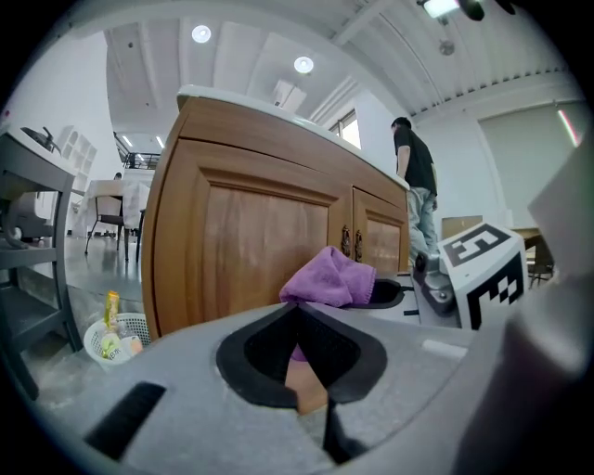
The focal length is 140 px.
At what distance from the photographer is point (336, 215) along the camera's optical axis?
0.221m

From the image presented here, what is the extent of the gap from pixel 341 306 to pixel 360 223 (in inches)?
6.83

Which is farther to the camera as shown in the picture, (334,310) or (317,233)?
(317,233)

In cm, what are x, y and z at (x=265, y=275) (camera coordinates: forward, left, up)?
(16.9, 3.9, -5.1)

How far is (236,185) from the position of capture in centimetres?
15.3

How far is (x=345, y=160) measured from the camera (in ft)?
0.786

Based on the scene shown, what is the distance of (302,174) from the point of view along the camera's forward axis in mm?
191

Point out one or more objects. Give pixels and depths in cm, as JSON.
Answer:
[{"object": "cloth", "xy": [332, 277], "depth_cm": 12.9}]

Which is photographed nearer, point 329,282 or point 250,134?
point 329,282

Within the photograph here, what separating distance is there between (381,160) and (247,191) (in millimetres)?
3257

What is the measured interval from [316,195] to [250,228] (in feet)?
0.356

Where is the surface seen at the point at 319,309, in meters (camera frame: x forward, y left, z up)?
(0.093, -0.016, -0.054)

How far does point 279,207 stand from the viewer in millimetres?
181

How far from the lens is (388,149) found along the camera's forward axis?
7.497 feet

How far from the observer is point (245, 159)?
0.154m

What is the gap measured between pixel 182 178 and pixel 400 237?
481 mm

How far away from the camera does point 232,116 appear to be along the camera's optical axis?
0.469ft

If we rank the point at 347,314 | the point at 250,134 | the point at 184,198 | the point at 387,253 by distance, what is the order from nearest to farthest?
1. the point at 347,314
2. the point at 184,198
3. the point at 250,134
4. the point at 387,253
